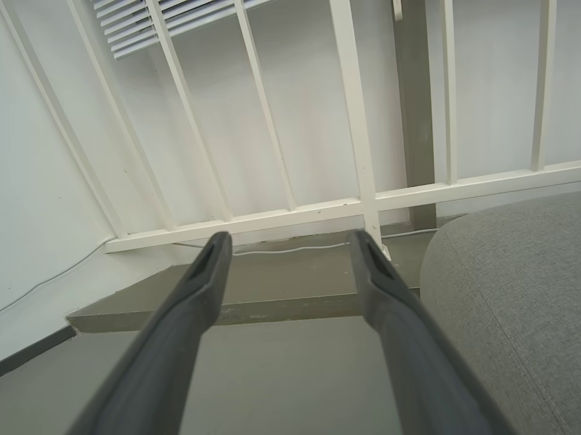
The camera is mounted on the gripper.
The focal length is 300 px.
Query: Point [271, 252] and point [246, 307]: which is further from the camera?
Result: Point [271, 252]
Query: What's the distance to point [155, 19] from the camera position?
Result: 63.2 cm
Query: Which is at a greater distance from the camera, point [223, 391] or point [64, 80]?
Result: Point [64, 80]
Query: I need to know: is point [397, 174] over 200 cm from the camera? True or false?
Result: False
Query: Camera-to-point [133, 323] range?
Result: 89.1 cm
